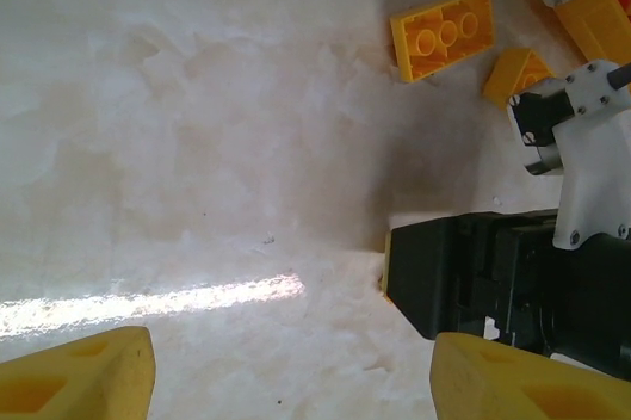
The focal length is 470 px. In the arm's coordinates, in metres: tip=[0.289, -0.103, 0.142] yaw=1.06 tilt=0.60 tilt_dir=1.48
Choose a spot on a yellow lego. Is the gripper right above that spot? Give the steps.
Yellow lego: pixel (434, 35)
Where the gripper would land: (134, 203)
Gap right in the picture ≈ 0.150 m
Gap up in the picture ≈ 0.075 m
Picture right, in the arm's axes = (cos(yaw), sin(yaw)) = (cos(1.06), sin(1.06)) = (0.489, 0.872)
Picture up, in the arm's axes = (-sin(yaw), cos(yaw)) = (-0.872, 0.489)
Move = gap right · picture right + gap up · picture up = 0.150 · (0.489, 0.872) + 0.075 · (-0.872, 0.489) = (0.008, 0.167) m
Goal = tip + move = (0.289, -0.103) + (0.008, 0.167) = (0.297, 0.064) m
Length of the move = √(0.008² + 0.167²) = 0.167 m
Lined up (within 0.02 m)? 0.167 ≥ 0.02, so no
